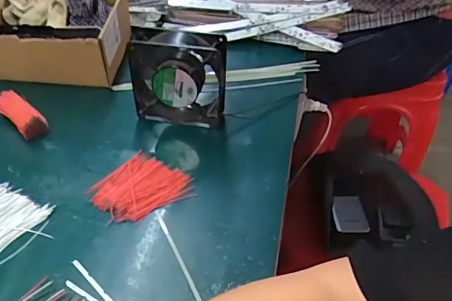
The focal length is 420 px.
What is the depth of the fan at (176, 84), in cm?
55.9
